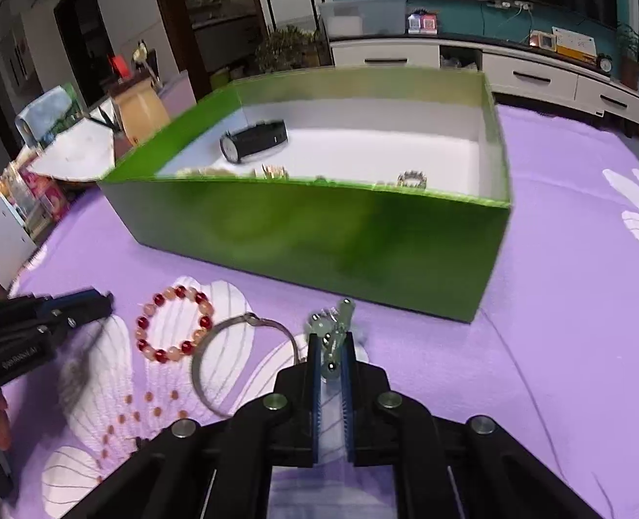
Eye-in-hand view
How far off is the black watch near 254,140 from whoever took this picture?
11.0 in
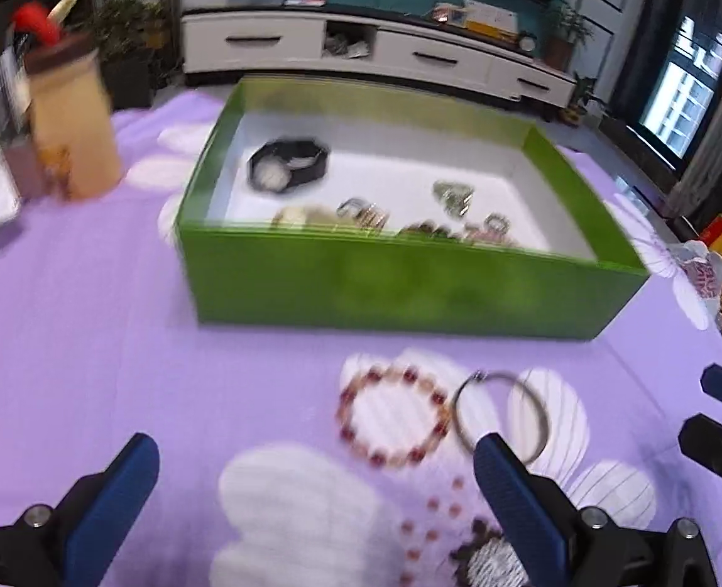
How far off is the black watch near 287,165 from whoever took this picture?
10.8 in
